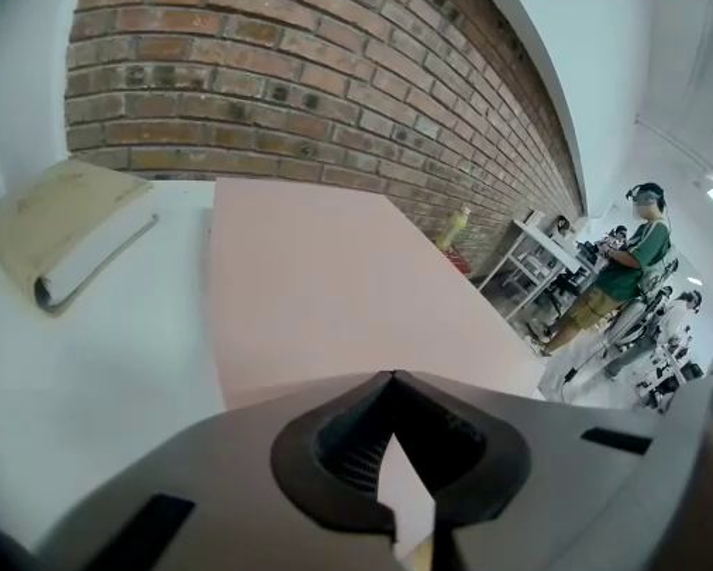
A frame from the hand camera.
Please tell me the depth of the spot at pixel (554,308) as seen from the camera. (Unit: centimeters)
It's 208.5 centimeters away.
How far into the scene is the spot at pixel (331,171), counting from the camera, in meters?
Its depth is about 0.570 meters.
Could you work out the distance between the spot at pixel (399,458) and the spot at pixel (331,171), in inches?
It's about 25.3 inches.
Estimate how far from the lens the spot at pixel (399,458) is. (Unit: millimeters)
Around 101 millimeters.
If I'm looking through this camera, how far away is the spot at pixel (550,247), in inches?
Estimated at 48.1 inches.
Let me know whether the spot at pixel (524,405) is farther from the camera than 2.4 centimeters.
Yes
